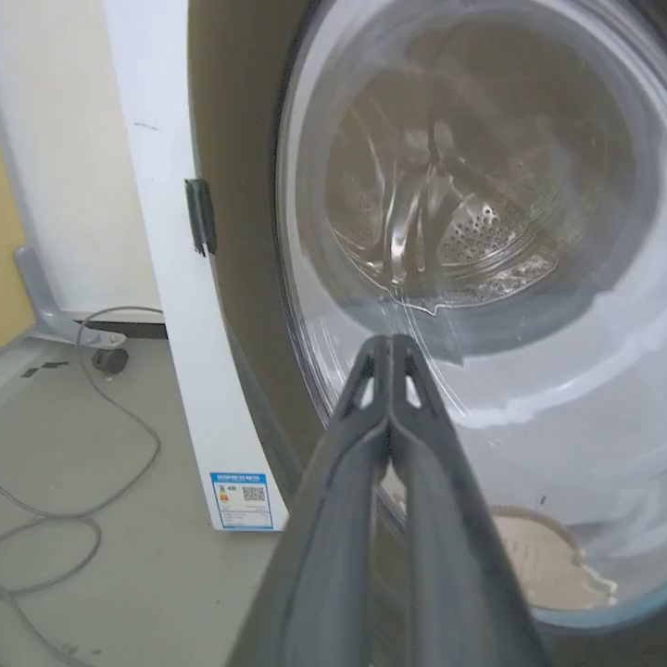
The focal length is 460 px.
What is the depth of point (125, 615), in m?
0.54
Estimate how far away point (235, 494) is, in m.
0.58
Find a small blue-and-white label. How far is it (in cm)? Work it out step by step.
Location: (243, 501)
Edge pixels: (216, 501), (270, 501)
Span in the image = 270 − 216 = 54 px
Actual span ≈ 7.1 cm
Distance from the camera = focal length × actual span ÷ span in the image = 460 × 7.1 ÷ 54 = 60.5 cm
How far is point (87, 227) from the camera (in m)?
0.94
